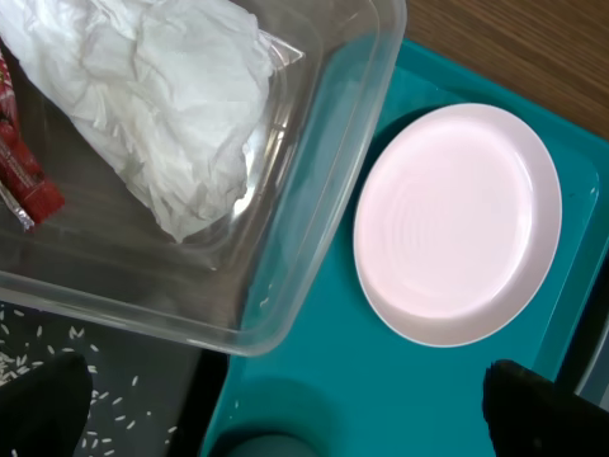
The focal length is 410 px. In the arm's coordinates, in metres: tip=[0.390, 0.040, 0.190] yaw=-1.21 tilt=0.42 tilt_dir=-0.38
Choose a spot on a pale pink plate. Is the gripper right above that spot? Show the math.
Pale pink plate: at (456, 239)
Where the gripper would land: (206, 237)
Error right in the image ≈ 0.200 m
Error up in the image ≈ -0.010 m
Image right, in the arm's axes = (cos(yaw), sin(yaw)) = (cos(-1.21), sin(-1.21)) = (0.353, -0.936)
Image up, in the arm's axes = (-sin(yaw), cos(yaw)) = (0.936, 0.353)
Move = error right · image right + error up · image up = 0.200 · (0.353, -0.936) + (-0.010) · (0.936, 0.353) = (0.061, -0.191) m
Target = tip + move = (0.390, 0.040) + (0.061, -0.191) = (0.451, -0.151) m
Distance to move = √(0.061² + (-0.191)²) = 0.201 m
Lined up (within 0.02 m)? 0.201 ≥ 0.02, so no
